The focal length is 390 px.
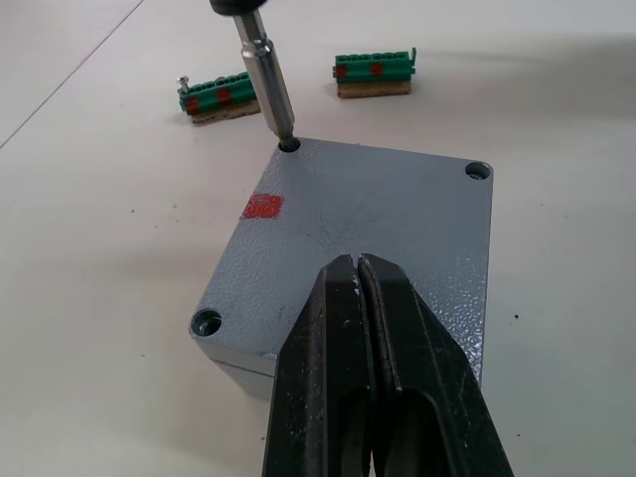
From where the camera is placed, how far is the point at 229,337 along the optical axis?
91 mm

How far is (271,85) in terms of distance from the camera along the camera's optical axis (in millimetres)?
111

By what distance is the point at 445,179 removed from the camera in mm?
118

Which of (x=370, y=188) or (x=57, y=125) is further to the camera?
(x=57, y=125)

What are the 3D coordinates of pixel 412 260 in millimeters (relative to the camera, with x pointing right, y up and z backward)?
(25, -6, -103)

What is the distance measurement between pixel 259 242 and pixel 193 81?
0.179 meters

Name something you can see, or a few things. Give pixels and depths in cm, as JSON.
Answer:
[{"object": "grey lid", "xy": [374, 214], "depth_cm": 11.2}]

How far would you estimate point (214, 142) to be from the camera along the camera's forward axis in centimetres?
21.1

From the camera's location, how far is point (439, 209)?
112 mm

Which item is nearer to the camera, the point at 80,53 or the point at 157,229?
the point at 157,229

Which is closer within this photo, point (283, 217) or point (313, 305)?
point (313, 305)

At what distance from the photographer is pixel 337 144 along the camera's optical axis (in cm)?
12.9

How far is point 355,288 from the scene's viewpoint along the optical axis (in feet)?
0.274

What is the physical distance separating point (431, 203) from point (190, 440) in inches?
4.20

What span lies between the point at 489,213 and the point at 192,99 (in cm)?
17.2

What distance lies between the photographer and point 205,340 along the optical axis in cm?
9.1

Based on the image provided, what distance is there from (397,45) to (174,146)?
15.8cm

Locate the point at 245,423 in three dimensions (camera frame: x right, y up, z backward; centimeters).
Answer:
(-2.4, -6.1, -12.7)
